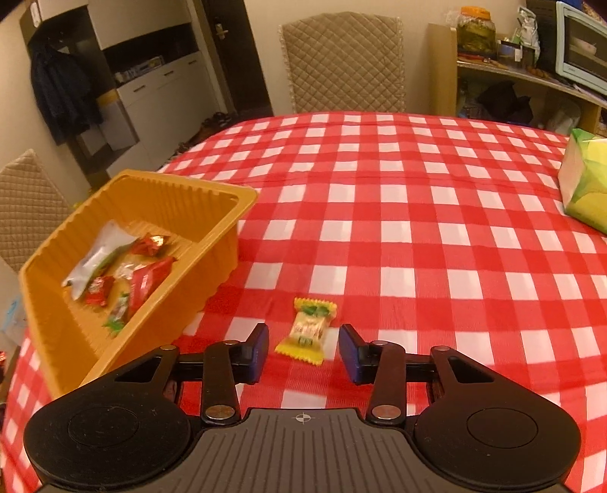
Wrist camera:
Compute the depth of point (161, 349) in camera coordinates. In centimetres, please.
8.5 cm.
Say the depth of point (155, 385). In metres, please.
0.063 m.
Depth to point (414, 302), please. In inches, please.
7.6 in.
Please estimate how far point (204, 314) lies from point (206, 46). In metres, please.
3.074 m.
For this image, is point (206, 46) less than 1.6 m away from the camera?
Nope.
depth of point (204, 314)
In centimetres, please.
21.8 cm.
